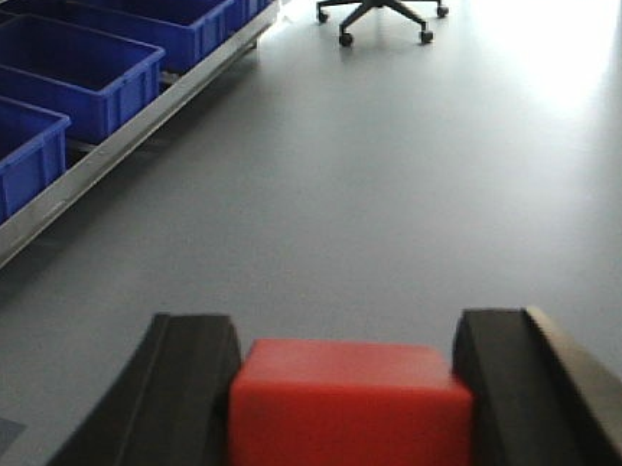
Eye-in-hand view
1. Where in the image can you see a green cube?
I don't see any green cube in this image.
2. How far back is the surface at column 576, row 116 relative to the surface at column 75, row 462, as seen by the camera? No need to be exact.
2.3 meters.
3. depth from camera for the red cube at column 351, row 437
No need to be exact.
0.1 meters.
